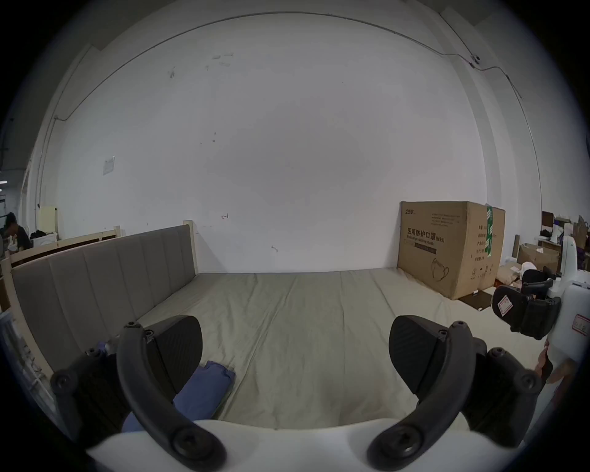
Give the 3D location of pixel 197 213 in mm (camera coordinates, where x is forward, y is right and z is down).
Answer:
(1091, -678, -163)

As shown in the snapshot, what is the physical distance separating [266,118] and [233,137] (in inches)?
10.38

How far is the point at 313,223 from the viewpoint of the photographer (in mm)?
1135

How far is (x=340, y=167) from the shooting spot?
3.563 feet

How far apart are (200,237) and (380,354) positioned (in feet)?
3.983

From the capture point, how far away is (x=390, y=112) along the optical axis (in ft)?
3.335

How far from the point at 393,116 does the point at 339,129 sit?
517 mm

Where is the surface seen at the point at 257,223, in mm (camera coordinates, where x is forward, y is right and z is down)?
(1121, -247, -89)

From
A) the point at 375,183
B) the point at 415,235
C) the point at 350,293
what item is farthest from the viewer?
the point at 375,183

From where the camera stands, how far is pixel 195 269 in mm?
1101

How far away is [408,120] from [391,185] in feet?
2.070

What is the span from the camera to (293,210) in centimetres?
111.8

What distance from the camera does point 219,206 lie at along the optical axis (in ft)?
3.583

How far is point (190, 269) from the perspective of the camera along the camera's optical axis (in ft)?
3.298

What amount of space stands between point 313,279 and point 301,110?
3.725ft

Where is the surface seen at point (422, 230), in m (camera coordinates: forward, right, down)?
(0.915, 0.797, -0.038)

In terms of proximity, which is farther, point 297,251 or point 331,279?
point 297,251

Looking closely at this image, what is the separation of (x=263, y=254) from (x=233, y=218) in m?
0.310

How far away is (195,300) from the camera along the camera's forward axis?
2.417ft

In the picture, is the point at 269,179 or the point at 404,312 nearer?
the point at 404,312

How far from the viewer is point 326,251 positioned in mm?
1165

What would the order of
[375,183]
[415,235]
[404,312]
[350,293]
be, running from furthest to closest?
[375,183]
[415,235]
[350,293]
[404,312]
